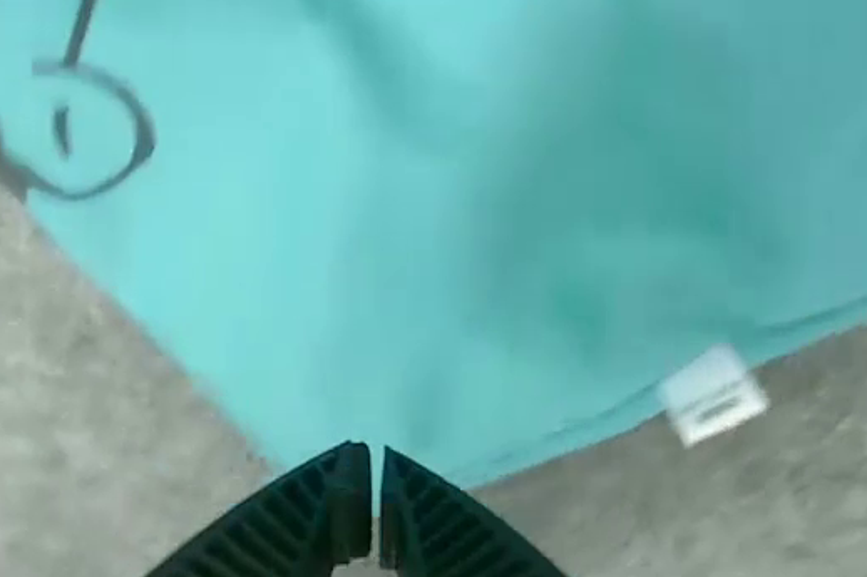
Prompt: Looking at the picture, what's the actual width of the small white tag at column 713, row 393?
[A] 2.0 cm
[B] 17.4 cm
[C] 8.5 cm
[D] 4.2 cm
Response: [A]

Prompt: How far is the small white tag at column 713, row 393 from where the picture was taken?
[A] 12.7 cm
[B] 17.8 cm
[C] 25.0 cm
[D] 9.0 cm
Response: [B]

